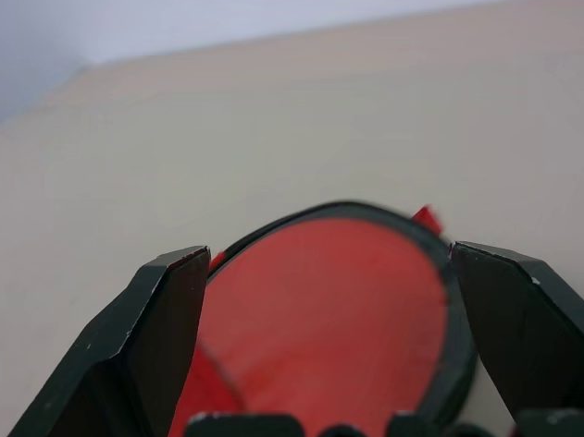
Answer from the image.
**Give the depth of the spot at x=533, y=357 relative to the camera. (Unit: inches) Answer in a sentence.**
The depth of the spot at x=533, y=357 is 2.7in.

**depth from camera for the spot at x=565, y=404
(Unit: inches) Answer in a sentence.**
From the lens, the spot at x=565, y=404 is about 2.5in away.

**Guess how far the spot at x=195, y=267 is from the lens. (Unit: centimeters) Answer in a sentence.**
The spot at x=195, y=267 is at a depth of 9.1cm.

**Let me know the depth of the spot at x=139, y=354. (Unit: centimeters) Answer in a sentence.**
The z-distance from the camera to the spot at x=139, y=354 is 6.1cm.

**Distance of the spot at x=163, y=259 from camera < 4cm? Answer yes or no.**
no

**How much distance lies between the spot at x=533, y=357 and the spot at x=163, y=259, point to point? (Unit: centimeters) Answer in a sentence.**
As the crow flies, the spot at x=533, y=357 to the spot at x=163, y=259 is 7.9cm.

